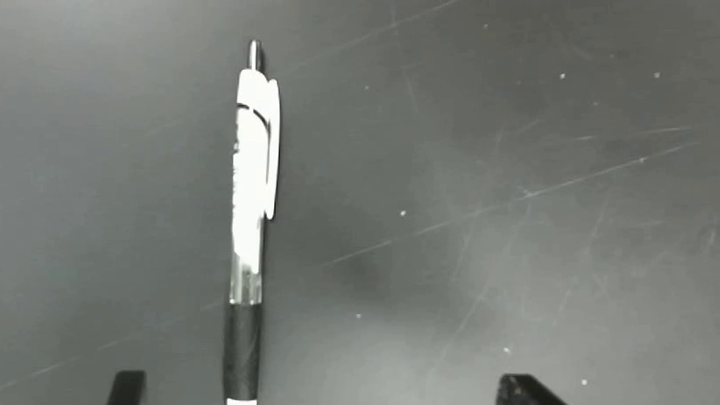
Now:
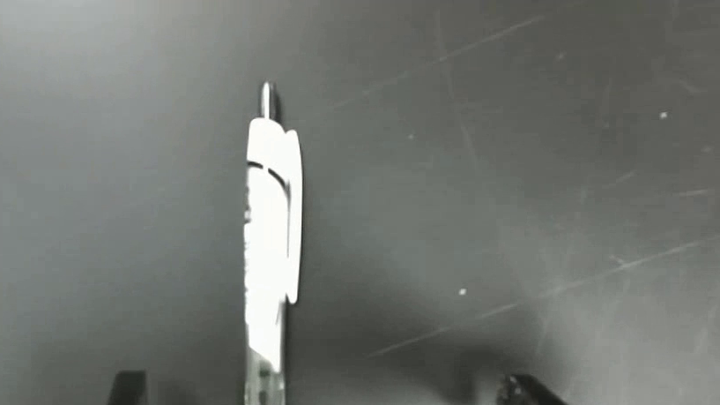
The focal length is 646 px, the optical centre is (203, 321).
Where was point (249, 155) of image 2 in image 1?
[239, 99]
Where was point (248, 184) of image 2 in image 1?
[237, 122]
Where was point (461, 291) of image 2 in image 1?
[401, 212]
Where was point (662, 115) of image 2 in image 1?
[561, 75]
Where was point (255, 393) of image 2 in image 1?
[238, 289]
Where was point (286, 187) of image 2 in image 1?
[267, 125]
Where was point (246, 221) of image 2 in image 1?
[235, 151]
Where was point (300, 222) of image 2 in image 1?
[278, 154]
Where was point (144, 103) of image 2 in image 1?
[155, 54]
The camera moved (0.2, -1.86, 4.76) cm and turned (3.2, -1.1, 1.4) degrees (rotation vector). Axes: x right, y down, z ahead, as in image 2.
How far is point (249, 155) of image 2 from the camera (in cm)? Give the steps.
Match in image 1: (239, 99)
Lens distortion: small
Corrected for the turn = (239, 99) rotated by (-3.2, 1.1, -1.4) degrees = (246, 137)
Shift in y = 137 − 155 = -18 px
Pixels from centre = 137 − 321 = -184 px
Depth = (focal length × move down − pixels from centre × move ahead) ÷ shift = (646 × (-1.86) − (-184) × 4.76) ÷ (-18) = (-1201.56 − (-875.84)) ÷ (-18) = -325.72 ÷ (-18) = 18.1 cm
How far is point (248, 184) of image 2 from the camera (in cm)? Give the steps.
Match in image 1: (237, 122)
Lens distortion: small
Corrected for the turn = (237, 122) rotated by (-3.2, 1.1, -1.4) degrees = (244, 160)
Shift in y = 160 − 184 = -24 px
Pixels from centre = 160 − 321 = -161 px
Depth = (focal length × move down − pixels from centre × move ahead) ÷ shift = (646 × (-1.86) − (-161) × 4.76) ÷ (-24) = (-1201.56 − (-766.36)) ÷ (-24) = -435.2 ÷ (-24) = 18.1 cm
